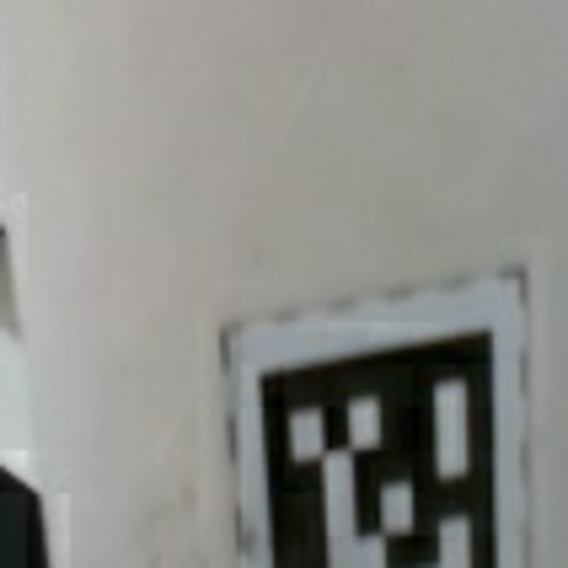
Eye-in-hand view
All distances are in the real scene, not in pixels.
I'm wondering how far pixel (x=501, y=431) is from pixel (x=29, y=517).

They're about 8.1 in apart.

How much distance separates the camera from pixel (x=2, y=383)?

It's about 8.7 in away.

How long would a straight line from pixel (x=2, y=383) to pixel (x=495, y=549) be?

Approximately 6.8 in.

